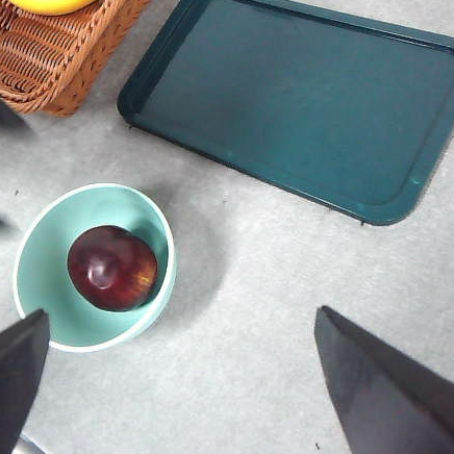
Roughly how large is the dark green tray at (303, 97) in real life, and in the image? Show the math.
Physical size: about 27.1 cm
Opposite edges: (163, 26), (447, 146)
Apparent size = sqrt((447 - 163)^2 + (146 - 26)^2) = 308 px
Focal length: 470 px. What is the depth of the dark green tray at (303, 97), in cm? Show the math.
Depth = focal length * physical size / apparent size = 470 * 27.1 / 308 = 41.4 cm
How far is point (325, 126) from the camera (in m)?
0.369
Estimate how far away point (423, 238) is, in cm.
32.1
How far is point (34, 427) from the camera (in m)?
0.347
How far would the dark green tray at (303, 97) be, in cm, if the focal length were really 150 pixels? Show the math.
Depth = focal length * physical size / apparent size = 150 * 27.1 / 308 = 13.2 cm
